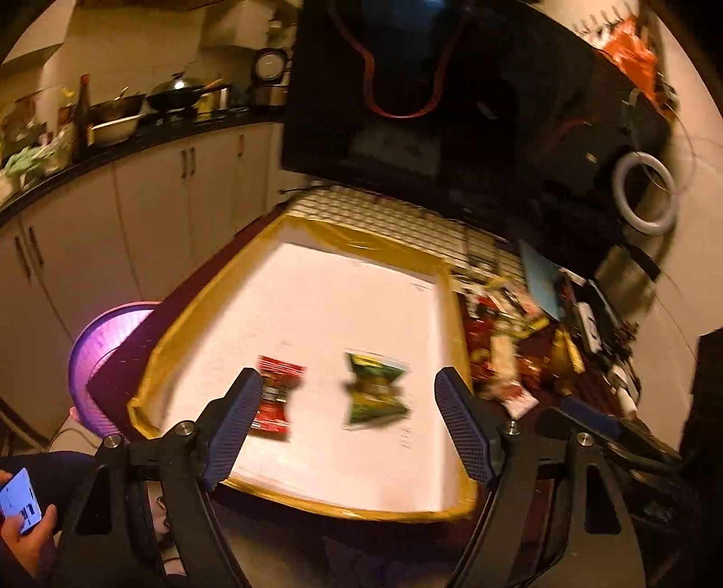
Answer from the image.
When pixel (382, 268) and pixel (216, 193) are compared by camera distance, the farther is pixel (216, 193).
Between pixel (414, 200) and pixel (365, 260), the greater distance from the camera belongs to pixel (414, 200).
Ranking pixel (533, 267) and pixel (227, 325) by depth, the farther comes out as pixel (533, 267).
